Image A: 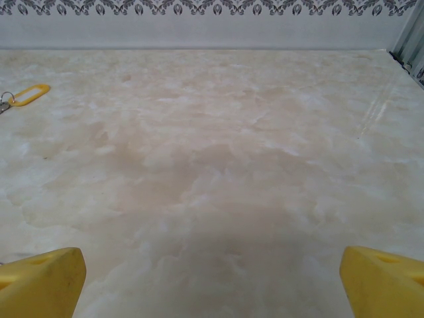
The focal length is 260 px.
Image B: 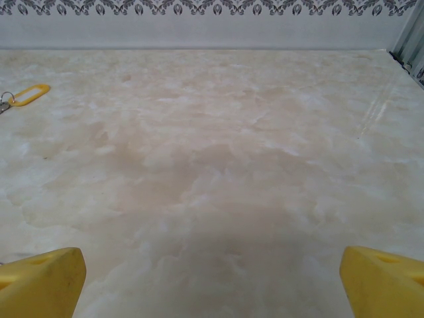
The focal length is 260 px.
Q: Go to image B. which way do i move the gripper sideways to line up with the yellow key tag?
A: left
